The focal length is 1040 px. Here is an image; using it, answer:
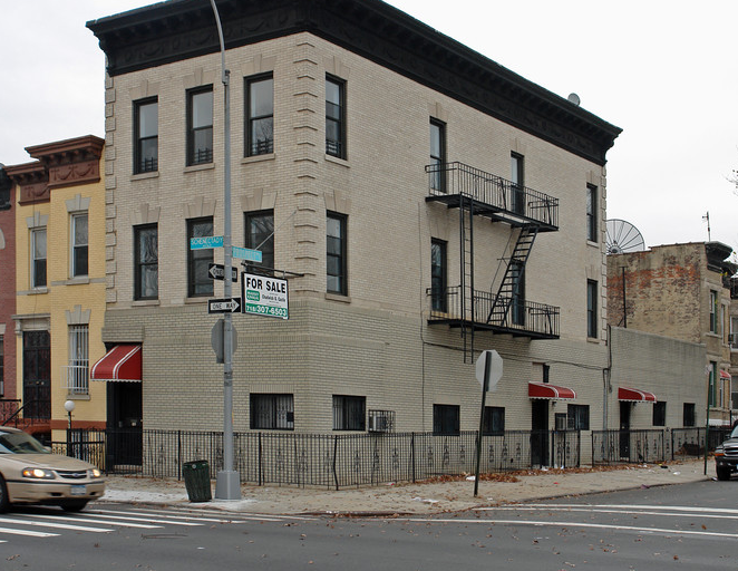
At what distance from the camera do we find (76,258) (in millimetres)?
30514

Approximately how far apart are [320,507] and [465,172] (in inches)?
537

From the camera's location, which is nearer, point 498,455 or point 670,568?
point 670,568

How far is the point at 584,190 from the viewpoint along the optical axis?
37.4 metres

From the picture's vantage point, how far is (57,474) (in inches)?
687

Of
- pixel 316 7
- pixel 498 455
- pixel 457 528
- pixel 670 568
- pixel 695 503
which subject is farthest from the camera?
pixel 498 455

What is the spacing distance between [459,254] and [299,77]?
25.8 ft

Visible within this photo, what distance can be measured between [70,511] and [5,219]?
16956 millimetres

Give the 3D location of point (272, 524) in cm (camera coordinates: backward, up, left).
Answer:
(-1696, -386, 156)

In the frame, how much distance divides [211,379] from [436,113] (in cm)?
991

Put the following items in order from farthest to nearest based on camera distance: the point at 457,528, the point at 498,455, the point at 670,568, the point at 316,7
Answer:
the point at 498,455, the point at 316,7, the point at 457,528, the point at 670,568

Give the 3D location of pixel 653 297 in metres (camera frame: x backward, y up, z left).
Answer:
(-51.11, -0.58, -14.10)

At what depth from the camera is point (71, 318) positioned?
98.9 feet

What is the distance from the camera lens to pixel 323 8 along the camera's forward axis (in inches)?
1005

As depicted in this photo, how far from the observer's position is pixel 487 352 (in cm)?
2216

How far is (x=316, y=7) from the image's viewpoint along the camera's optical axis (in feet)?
82.9

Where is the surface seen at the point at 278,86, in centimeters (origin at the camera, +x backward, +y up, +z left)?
(-2547, 492, 225)

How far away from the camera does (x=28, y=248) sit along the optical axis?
3209 centimetres

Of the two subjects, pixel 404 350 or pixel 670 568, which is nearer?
pixel 670 568

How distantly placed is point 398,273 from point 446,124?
5135 mm

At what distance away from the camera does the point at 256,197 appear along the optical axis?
84.1 feet

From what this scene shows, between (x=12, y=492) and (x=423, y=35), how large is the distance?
16.7 meters

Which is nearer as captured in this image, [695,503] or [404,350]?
[695,503]
